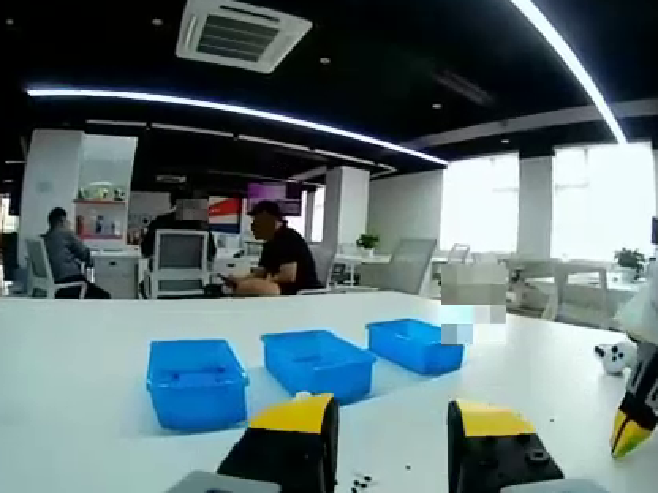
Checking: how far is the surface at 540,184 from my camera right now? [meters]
4.132 meters.
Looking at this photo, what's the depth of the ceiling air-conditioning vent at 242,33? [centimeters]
209.2 centimeters.
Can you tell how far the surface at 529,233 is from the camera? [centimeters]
423.0 centimeters.
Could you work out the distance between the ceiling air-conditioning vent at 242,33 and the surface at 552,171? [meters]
4.381 meters.
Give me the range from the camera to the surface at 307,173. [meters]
5.664 meters.
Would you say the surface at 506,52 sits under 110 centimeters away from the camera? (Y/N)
N.
